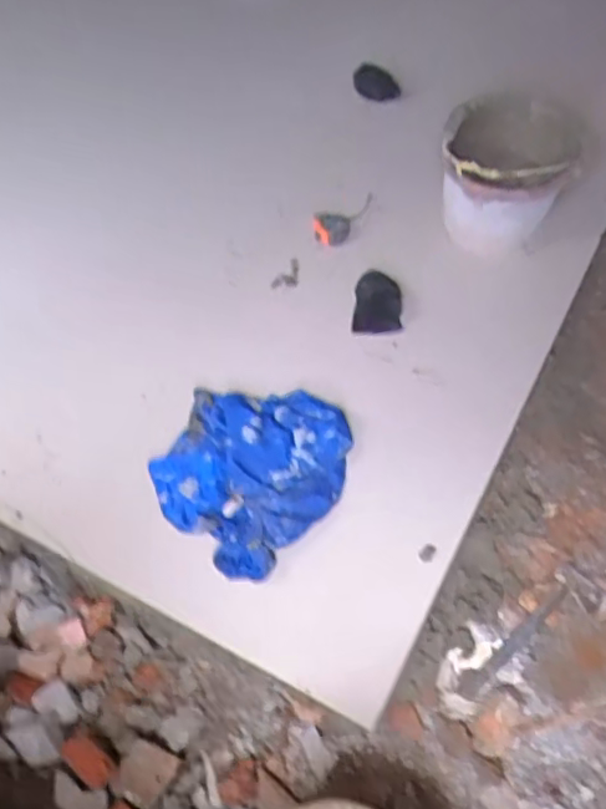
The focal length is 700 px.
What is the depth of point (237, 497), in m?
1.156
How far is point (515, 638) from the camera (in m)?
1.081
